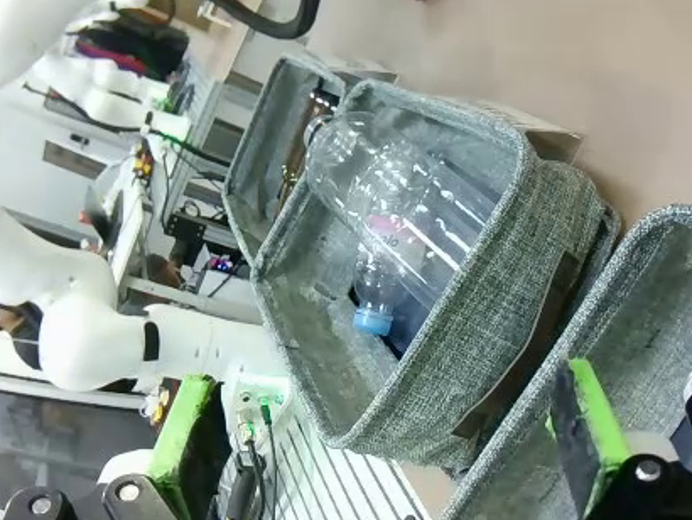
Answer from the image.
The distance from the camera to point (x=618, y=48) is 1.3 feet.
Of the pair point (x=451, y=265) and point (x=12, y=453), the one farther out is point (x=12, y=453).
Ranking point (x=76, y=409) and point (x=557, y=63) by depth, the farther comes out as point (x=76, y=409).
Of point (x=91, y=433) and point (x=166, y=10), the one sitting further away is point (x=91, y=433).
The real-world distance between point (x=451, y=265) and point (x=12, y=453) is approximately 11.3 feet.
